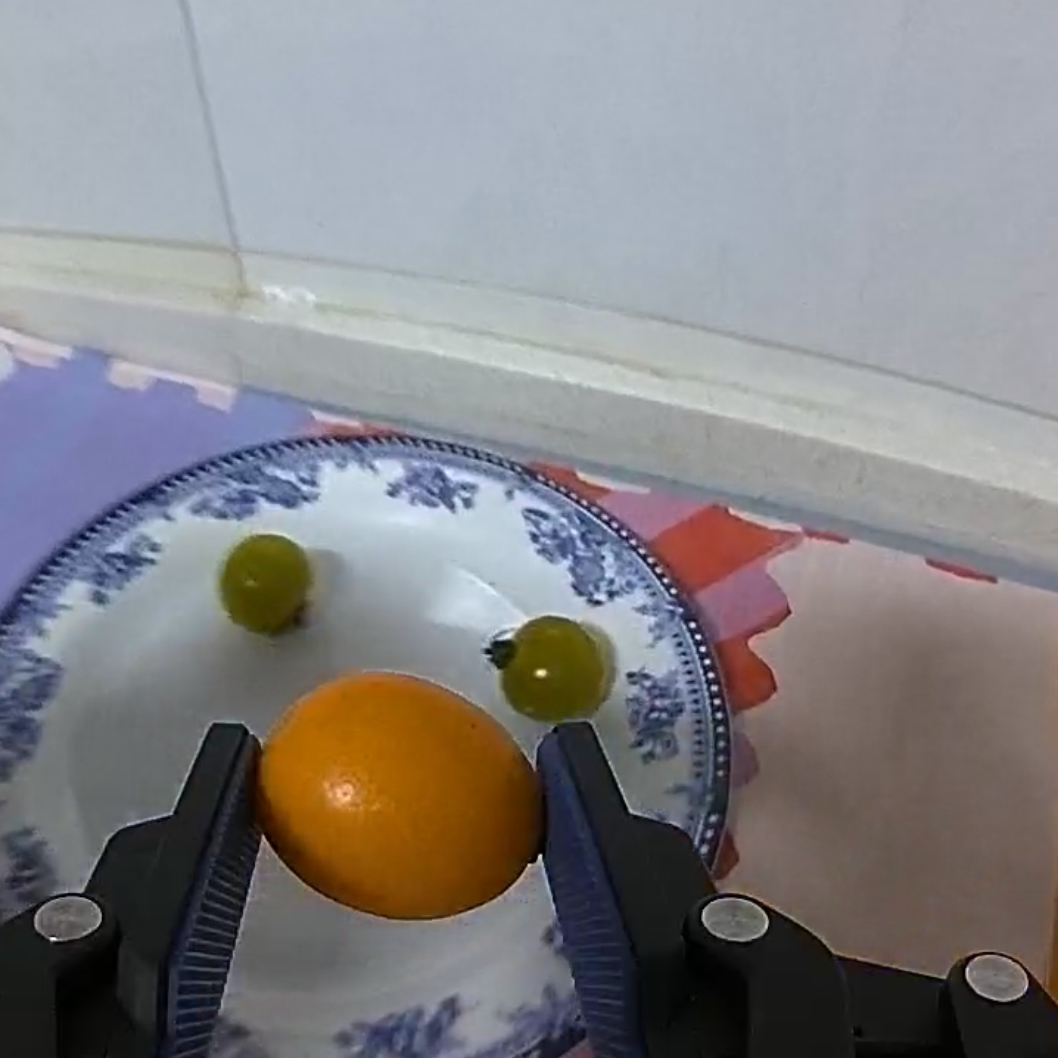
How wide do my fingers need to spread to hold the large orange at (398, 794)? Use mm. 34
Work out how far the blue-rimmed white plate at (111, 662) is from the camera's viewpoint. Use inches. 10.3
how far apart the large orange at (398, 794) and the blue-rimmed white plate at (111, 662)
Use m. 0.187
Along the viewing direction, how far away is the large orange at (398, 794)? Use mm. 98
